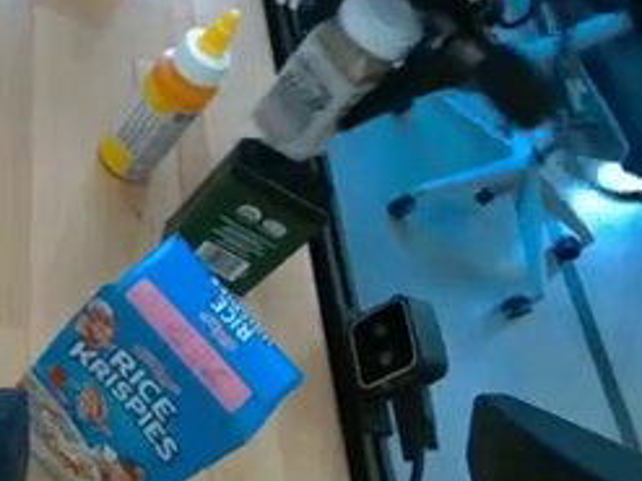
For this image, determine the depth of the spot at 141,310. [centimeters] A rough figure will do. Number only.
28
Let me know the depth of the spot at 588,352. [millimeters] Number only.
2330
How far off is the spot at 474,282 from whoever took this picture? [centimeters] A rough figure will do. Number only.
217
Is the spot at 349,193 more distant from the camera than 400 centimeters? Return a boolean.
False
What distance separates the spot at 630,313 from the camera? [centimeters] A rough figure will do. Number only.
257
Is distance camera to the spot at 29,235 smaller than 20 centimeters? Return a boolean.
False
